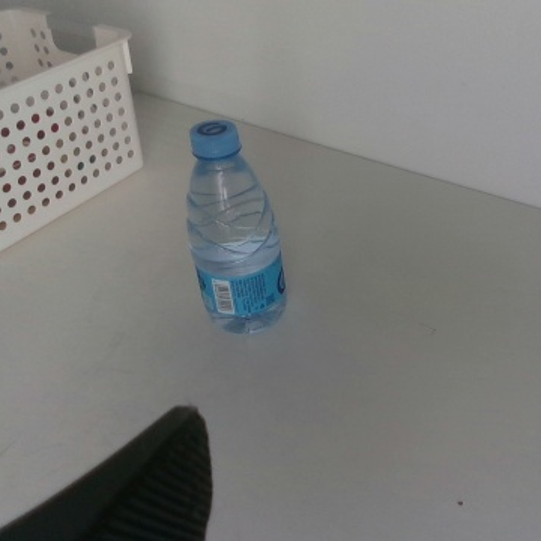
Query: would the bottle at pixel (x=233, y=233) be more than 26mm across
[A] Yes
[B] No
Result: A
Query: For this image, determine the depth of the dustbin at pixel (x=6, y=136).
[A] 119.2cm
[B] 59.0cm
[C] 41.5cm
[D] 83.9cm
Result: B
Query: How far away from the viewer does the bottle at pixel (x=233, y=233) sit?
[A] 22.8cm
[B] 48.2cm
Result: B
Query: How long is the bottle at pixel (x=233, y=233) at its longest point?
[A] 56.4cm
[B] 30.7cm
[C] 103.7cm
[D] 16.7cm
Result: D
